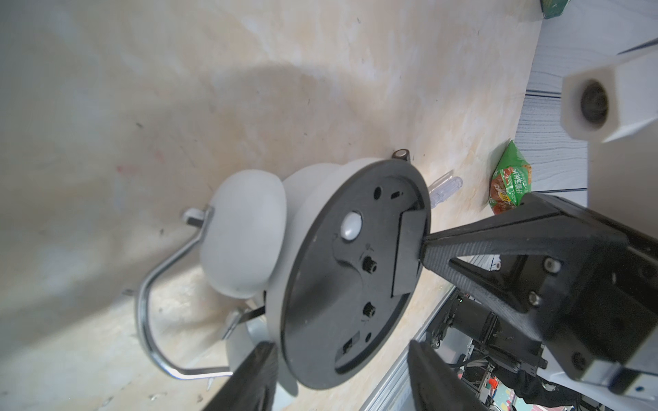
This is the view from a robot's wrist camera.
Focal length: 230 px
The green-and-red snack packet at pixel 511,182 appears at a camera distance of 0.383 meters.
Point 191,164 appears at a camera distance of 0.094 meters.
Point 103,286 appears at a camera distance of 0.085 meters.
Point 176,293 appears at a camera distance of 0.104 meters.
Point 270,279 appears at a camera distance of 0.082 meters.
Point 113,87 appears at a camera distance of 0.073 meters.
